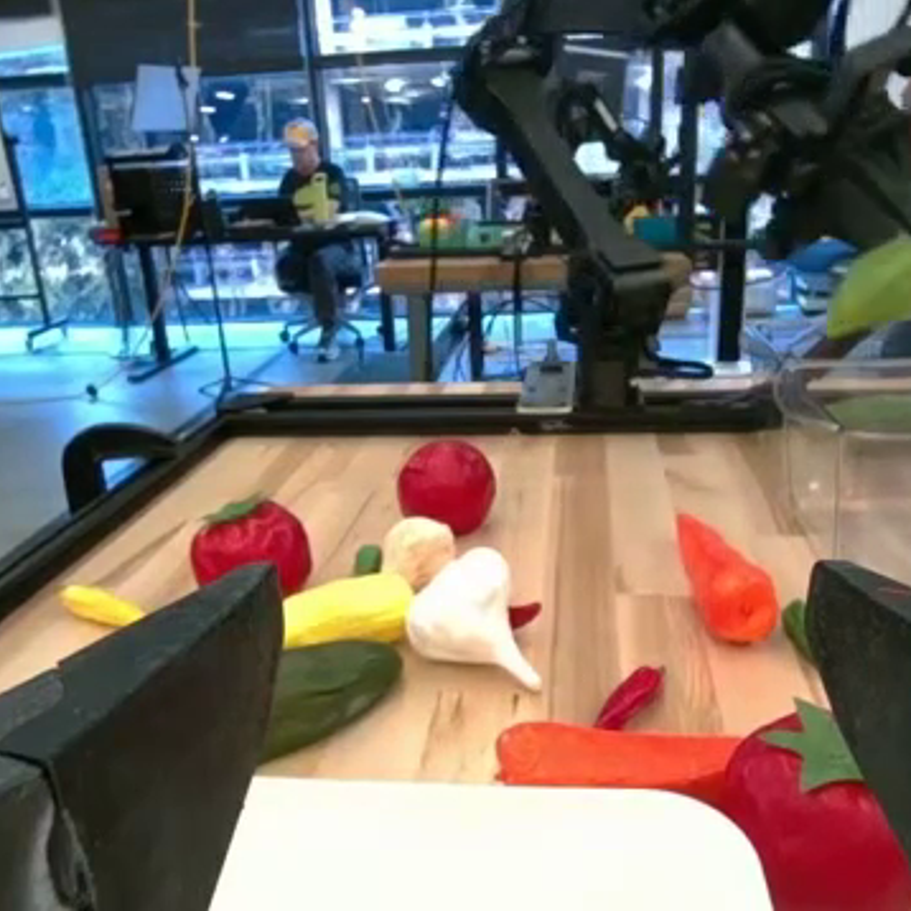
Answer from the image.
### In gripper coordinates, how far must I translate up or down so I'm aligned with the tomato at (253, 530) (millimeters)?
down: 136 mm

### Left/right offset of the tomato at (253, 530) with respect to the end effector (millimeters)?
left: 130 mm

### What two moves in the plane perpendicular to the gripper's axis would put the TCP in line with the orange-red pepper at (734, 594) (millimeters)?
right: 124 mm and down: 151 mm

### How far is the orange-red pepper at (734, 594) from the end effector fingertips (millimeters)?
about 338 mm

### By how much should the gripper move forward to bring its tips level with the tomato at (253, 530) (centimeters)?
about 31.8 cm

